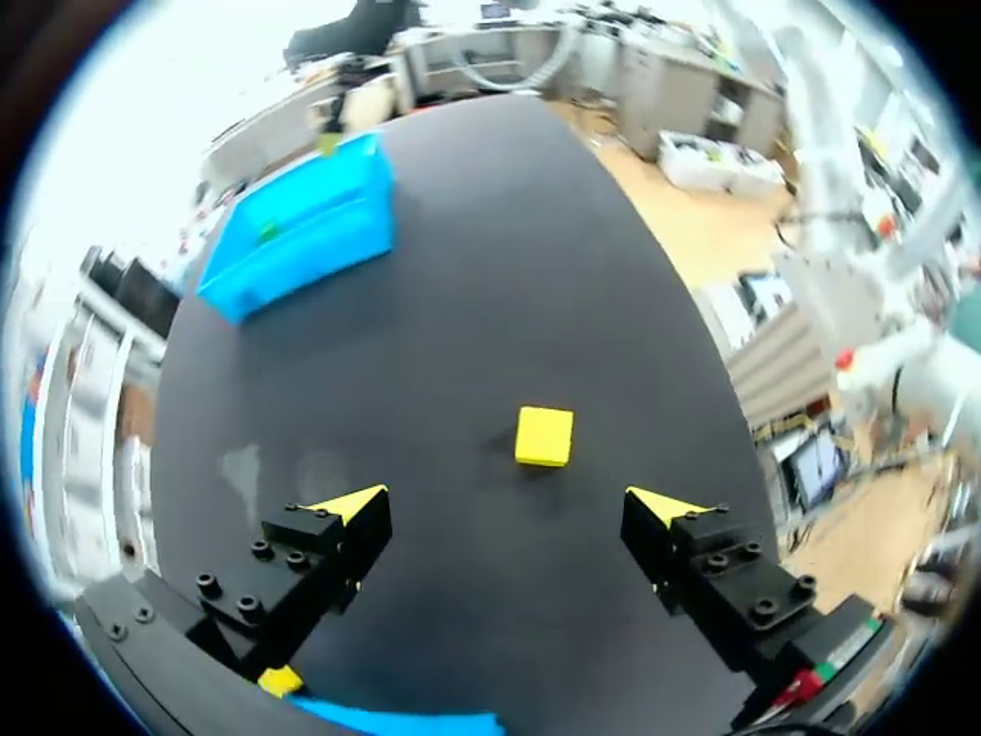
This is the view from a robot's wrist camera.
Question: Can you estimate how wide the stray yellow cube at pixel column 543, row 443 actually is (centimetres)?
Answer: 3.2

